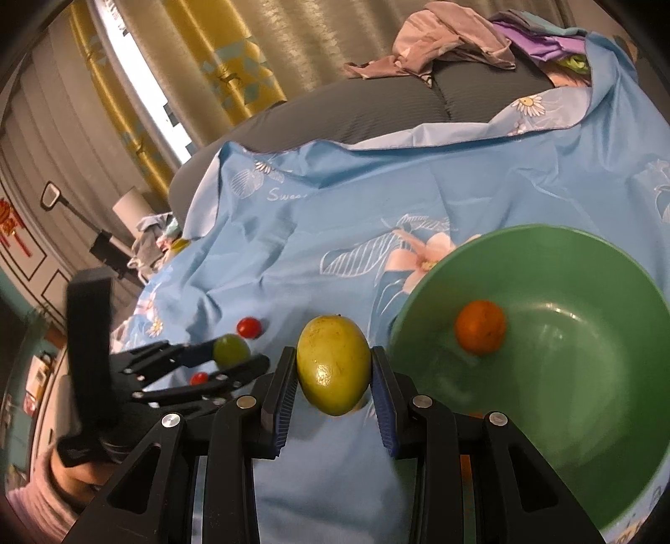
If I drew a straight line from the yellow-green fruit at (333, 352) to the orange fruit at (480, 327), how long would it be (millimetres)? No need to be exact. Leave out the unit.
119
i need the depth for the orange fruit at (480, 327)
I need it in millimetres. No need to be exact. Leave out the unit.
161
Give the depth of the yellow-green fruit at (333, 352) relative to the camera. I need it in millimetres. No need to be exact. Leave out the unit.
105
Let me know whether the yellow-green fruit at (333, 352) exceeds 20 mm in width.
yes
